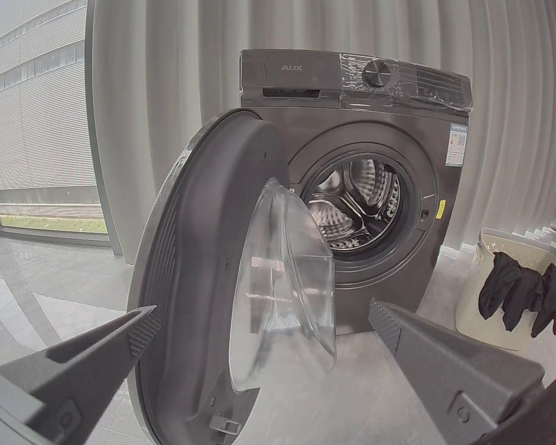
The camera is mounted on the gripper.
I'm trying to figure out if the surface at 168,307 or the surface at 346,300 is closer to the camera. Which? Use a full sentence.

Of the surface at 168,307 and the surface at 346,300, the lower depth value goes to the surface at 168,307.

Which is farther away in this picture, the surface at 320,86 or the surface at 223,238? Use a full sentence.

Given the surface at 320,86 and the surface at 223,238, the farther one from the lens is the surface at 320,86.

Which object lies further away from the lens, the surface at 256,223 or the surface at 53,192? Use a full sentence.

Given the surface at 256,223 and the surface at 53,192, the farther one from the lens is the surface at 53,192.

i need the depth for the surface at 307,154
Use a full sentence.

The estimated depth of the surface at 307,154 from the camera is 48.7 centimetres.

